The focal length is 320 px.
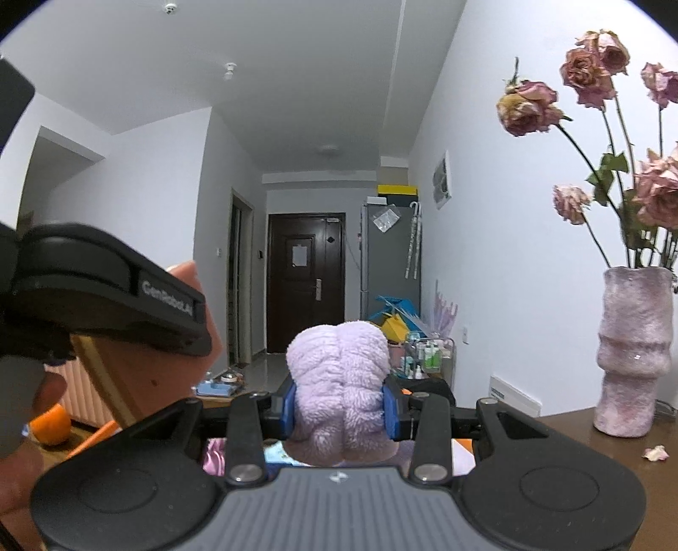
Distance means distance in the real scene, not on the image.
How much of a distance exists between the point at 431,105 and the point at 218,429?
2783mm

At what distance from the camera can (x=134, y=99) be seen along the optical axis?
77.47 inches

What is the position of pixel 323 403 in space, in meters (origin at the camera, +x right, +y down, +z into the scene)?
(-0.006, 0.036, 0.112)

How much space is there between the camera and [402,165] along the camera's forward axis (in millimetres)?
3402

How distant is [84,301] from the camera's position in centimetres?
6.3

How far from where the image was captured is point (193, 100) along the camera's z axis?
221.5 centimetres

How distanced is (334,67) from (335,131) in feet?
3.700

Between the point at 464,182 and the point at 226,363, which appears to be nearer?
the point at 464,182

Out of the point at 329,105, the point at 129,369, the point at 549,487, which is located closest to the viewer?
the point at 549,487

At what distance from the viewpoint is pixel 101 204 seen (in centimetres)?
244.2

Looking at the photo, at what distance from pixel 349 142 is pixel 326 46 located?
65.17 inches

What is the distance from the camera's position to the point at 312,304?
465.5cm

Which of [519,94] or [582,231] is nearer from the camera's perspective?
[519,94]

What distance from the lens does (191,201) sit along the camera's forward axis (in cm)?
242.3

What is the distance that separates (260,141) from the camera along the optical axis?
3.254 m

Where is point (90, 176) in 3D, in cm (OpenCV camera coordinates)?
(-276.8, -142.9, 244.5)

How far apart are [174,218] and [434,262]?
2.234 m

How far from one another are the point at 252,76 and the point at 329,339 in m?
2.758

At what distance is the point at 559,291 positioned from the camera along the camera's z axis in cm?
81.5

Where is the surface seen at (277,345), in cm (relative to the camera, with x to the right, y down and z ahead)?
(-95.1, 60.4, 469.8)

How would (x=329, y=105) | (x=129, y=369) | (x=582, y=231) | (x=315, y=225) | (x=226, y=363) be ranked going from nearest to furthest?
(x=129, y=369) → (x=582, y=231) → (x=329, y=105) → (x=226, y=363) → (x=315, y=225)

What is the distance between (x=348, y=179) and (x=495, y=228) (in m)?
3.390
